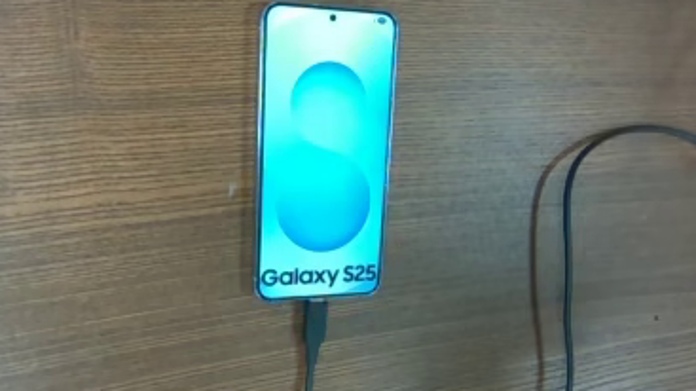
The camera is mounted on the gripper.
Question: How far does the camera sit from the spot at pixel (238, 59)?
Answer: 29.6 cm

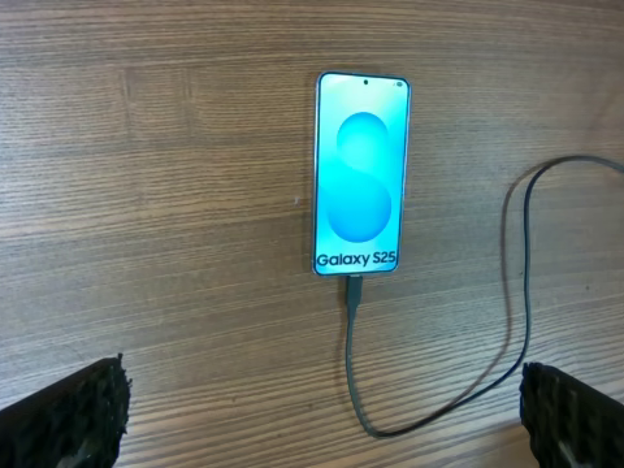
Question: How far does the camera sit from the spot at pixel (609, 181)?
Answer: 38.6 cm

